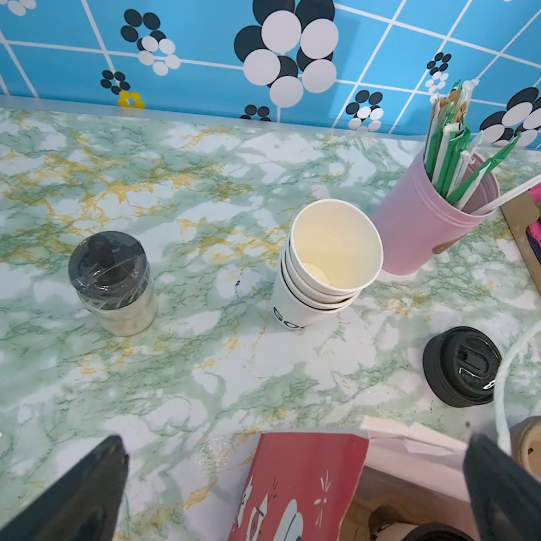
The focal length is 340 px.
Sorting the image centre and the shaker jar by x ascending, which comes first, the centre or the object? The object.
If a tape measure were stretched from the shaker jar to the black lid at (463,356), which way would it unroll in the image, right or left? Right.
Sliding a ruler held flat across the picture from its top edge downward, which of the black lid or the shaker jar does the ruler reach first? The shaker jar.
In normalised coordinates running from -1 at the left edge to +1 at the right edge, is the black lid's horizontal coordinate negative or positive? Positive.
